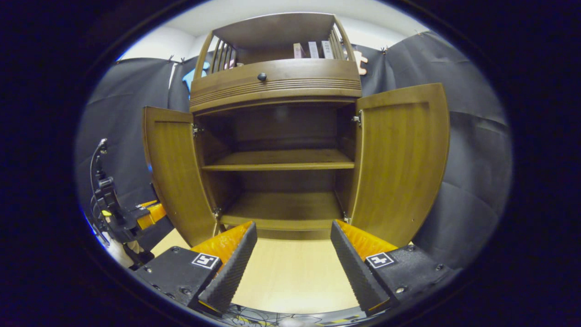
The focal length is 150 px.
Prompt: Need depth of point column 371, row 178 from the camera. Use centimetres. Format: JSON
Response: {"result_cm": 33.6}

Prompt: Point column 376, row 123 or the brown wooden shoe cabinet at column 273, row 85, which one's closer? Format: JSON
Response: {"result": "point column 376, row 123"}

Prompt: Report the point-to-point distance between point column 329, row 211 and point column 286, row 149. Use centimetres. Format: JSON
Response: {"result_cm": 41.8}

